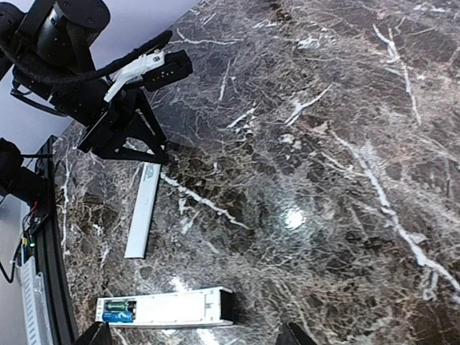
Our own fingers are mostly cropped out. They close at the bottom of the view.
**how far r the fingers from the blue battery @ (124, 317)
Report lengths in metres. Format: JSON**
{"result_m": 0.187}

